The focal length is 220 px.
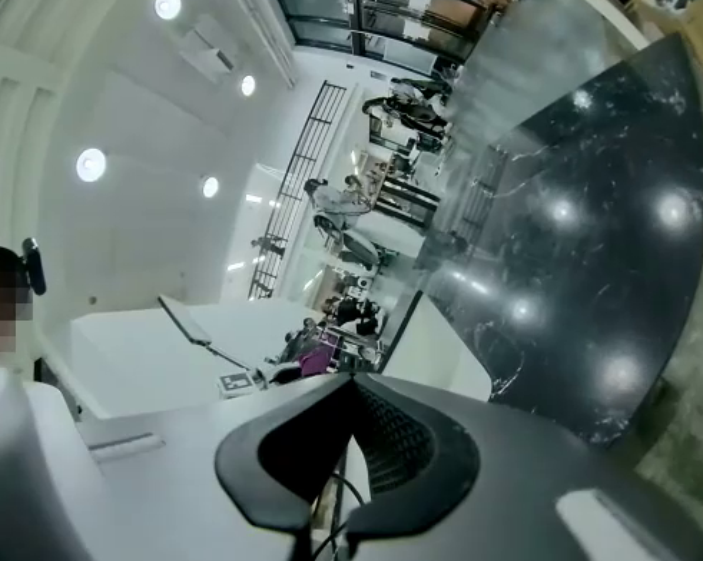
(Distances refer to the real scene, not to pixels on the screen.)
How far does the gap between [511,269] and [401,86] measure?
590.9cm

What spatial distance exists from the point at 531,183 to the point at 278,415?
281mm

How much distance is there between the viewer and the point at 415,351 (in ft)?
1.23

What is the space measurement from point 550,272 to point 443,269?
9.32 inches

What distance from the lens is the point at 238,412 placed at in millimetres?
63

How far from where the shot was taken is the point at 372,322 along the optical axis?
3043 mm

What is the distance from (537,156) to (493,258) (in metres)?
0.12

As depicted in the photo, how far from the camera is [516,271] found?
177 millimetres

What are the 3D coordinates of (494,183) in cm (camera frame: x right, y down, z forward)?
(20.3, -13.6, 25.9)

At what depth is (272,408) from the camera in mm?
70

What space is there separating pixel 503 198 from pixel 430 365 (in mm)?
250

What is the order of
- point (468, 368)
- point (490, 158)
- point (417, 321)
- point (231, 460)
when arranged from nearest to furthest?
point (231, 460), point (468, 368), point (490, 158), point (417, 321)

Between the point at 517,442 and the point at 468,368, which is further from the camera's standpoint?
the point at 468,368

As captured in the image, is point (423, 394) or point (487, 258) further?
point (487, 258)

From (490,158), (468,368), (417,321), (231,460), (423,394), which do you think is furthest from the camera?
(417,321)

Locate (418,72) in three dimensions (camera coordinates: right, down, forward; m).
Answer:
(1.557, -4.788, 3.679)

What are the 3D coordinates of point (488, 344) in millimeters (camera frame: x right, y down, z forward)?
(130, 62, 184)

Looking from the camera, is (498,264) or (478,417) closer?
(478,417)

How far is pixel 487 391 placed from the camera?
0.523 feet

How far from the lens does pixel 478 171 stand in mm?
324

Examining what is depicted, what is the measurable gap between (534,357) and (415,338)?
282 mm

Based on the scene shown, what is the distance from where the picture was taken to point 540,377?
0.11 metres

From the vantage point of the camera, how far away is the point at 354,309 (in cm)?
340.9
